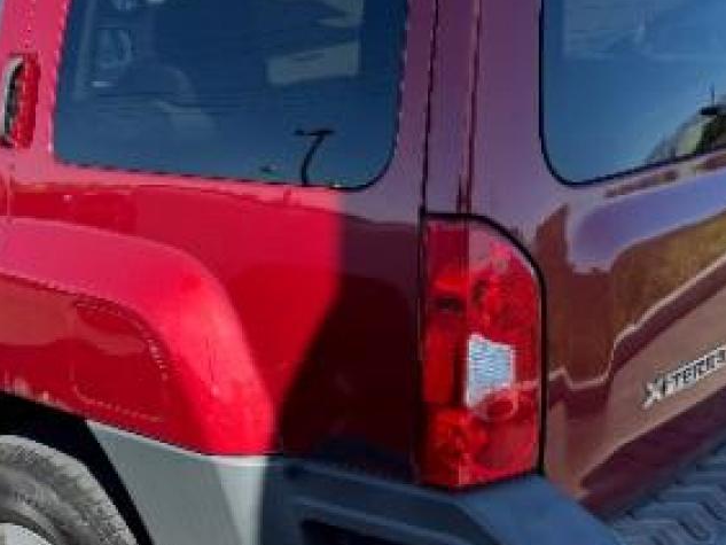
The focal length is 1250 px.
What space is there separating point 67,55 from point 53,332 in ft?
1.77

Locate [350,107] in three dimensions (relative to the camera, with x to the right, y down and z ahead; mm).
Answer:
(-22, -259, 1986)

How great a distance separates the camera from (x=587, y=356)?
209cm

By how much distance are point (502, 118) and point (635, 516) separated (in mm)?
793

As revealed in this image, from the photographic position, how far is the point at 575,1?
2095 millimetres

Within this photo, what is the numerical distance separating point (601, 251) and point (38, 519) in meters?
1.14

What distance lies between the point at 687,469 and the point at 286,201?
1002 mm

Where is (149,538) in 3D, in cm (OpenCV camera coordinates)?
(-39, 48, 223)

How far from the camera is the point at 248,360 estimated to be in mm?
2012

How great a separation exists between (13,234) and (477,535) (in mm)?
1032

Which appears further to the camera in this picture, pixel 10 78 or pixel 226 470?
pixel 10 78

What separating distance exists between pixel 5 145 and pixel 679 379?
134 centimetres

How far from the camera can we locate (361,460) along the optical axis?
1.97 m

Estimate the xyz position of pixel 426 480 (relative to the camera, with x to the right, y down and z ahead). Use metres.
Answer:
(0.09, 0.32, 1.93)

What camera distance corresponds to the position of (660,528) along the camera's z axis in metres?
2.25

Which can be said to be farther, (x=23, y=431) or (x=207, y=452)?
(x=23, y=431)

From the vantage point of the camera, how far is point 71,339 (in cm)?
215

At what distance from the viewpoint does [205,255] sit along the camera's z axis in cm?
206

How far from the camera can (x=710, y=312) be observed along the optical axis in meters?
2.45

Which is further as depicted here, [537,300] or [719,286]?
[719,286]

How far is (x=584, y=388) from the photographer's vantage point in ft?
6.87
